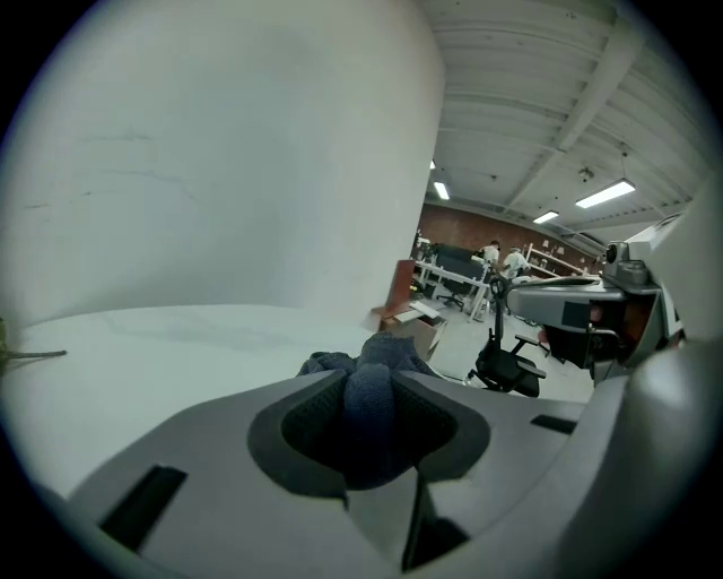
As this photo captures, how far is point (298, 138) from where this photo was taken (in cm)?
31.5

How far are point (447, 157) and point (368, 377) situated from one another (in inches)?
146.29

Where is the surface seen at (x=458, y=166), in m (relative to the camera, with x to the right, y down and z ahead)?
(1.846, -2.340, 2.638)

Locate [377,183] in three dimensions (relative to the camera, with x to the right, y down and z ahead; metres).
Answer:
(0.064, -0.431, 0.642)

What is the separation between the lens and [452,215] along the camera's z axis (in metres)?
4.219

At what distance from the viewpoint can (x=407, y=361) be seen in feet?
0.378

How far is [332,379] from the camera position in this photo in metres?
0.091

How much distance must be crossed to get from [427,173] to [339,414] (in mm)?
1428

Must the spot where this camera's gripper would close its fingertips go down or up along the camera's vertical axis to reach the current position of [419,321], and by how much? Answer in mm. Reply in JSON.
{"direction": "down", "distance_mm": 164}

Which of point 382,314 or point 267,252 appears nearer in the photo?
point 267,252

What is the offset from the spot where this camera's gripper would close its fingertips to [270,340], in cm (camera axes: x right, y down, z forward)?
(-12.2, 1.3, 8.2)

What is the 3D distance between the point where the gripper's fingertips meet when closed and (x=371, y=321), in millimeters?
1000

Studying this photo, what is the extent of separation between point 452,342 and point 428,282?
1.660 m

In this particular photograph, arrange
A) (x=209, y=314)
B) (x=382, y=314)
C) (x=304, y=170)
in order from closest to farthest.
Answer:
(x=209, y=314) < (x=304, y=170) < (x=382, y=314)

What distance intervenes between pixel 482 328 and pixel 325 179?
3208 mm

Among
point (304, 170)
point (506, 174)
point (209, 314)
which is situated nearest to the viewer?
point (209, 314)

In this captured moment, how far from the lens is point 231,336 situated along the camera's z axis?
17.7cm

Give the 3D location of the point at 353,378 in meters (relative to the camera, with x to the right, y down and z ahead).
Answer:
(-0.006, 0.056, 0.098)

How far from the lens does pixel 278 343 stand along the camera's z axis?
0.192 meters

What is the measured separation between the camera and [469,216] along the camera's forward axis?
402.2 cm

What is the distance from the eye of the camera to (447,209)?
4.241 metres

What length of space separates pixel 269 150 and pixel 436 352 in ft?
7.043

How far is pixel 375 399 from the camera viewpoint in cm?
8.7

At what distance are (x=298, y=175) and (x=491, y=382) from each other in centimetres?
192.7

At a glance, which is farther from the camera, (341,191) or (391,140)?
(391,140)

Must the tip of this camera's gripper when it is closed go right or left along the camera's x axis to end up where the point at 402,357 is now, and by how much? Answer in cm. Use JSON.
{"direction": "right", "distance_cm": 2.1}
